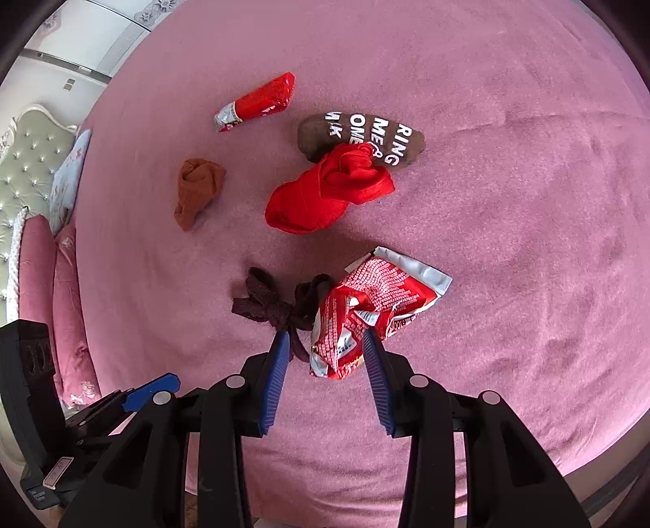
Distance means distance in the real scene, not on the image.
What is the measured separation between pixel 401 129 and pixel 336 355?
0.492ft

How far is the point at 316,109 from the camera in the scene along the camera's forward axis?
0.197 metres

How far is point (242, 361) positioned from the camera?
22.4 centimetres

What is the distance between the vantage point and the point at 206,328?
9.68 inches

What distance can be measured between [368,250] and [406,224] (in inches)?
1.34

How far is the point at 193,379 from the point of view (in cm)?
25.7

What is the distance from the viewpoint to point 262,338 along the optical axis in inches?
8.47

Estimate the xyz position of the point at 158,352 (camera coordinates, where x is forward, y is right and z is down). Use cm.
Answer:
(29.4, -24.0, 11.5)

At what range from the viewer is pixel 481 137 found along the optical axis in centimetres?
14.3

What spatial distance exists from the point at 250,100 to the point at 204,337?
25.5 centimetres

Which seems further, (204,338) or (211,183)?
(204,338)

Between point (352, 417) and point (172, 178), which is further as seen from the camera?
point (172, 178)

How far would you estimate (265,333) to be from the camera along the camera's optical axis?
0.701ft

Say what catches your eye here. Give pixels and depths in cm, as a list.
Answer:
- red wrapper [367, 310]: 14.4 cm

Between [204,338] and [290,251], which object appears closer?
[290,251]

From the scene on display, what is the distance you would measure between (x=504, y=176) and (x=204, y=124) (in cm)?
33.6

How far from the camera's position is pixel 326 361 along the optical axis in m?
0.138

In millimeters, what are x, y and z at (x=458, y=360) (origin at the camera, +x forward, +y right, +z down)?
(151, 96, 61)
